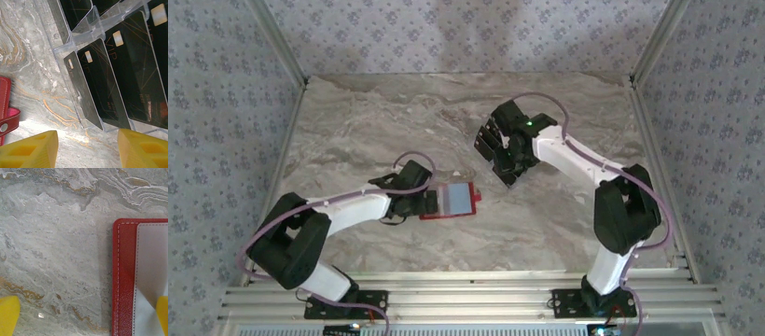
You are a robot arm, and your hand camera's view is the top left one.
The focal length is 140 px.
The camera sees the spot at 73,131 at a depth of 7.7 in.
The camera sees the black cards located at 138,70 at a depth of 4.0 in.
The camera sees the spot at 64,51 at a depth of 7.0 in.
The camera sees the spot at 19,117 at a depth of 7.4 in.
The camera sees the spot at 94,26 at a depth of 4.7 in.
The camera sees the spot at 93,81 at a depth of 5.5 in.
